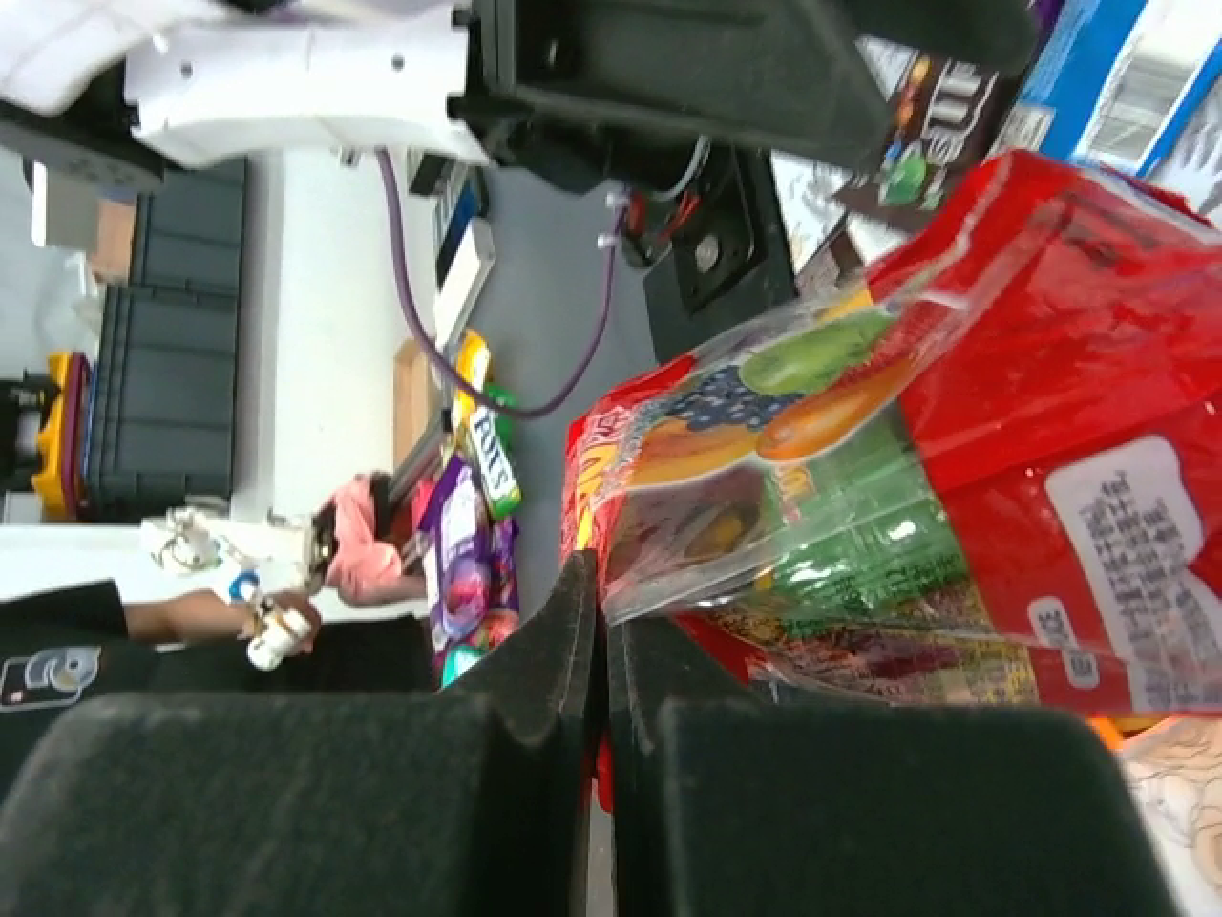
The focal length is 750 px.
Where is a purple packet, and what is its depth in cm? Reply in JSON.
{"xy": [455, 516], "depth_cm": 70.1}
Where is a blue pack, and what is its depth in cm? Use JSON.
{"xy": [1127, 71], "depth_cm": 22.7}
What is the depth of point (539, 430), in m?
0.649
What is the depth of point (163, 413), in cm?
206.0
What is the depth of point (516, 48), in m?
0.158
